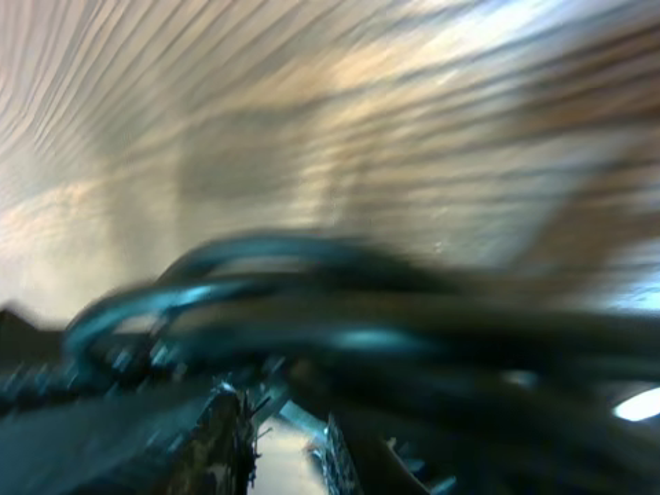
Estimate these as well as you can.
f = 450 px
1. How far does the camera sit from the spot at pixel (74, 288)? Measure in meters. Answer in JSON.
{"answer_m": 0.356}
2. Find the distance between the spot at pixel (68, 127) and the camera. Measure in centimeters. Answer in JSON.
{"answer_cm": 23.9}
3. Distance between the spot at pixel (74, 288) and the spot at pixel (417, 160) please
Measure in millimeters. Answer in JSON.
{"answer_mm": 335}
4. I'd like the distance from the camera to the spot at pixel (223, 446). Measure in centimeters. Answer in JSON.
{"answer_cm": 6.6}
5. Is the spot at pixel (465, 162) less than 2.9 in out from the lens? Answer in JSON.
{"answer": false}
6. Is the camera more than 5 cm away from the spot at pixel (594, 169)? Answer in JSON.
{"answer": true}
